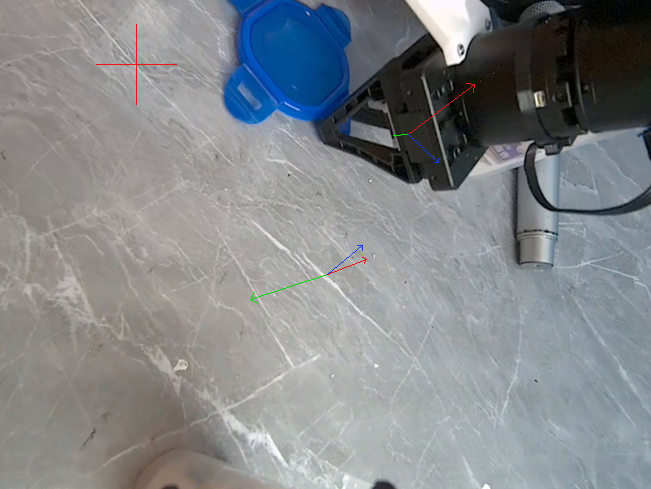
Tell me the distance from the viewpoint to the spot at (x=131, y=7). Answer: 11.1 inches
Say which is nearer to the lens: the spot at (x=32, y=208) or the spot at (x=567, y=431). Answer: the spot at (x=32, y=208)
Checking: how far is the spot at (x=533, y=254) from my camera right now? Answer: 16.9 inches
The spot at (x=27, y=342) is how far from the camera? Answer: 8.9 inches
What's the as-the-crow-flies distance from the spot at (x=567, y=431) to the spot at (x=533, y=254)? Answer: 5.7 inches
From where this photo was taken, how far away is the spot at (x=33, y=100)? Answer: 9.6 inches
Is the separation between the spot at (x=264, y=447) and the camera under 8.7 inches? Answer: no
